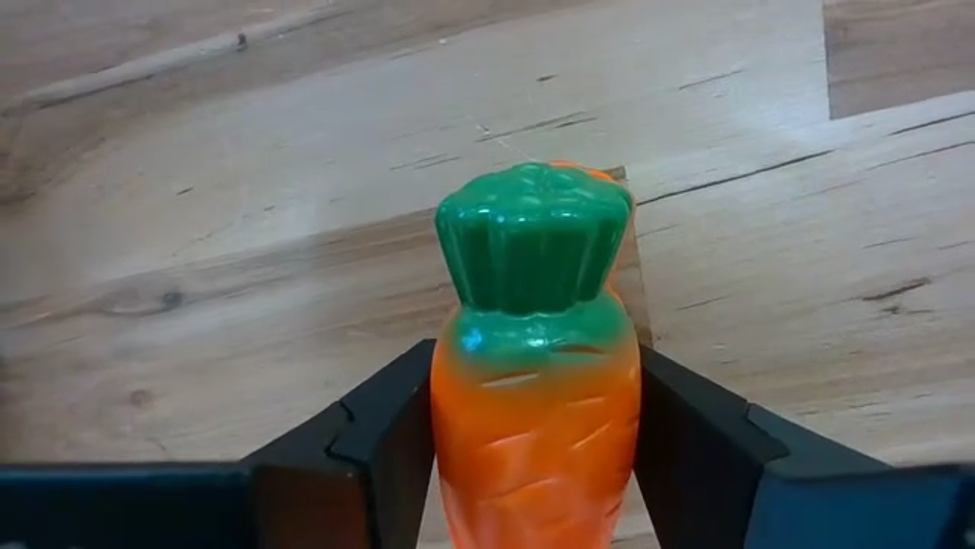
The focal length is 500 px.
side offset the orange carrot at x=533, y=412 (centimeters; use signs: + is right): -0.3
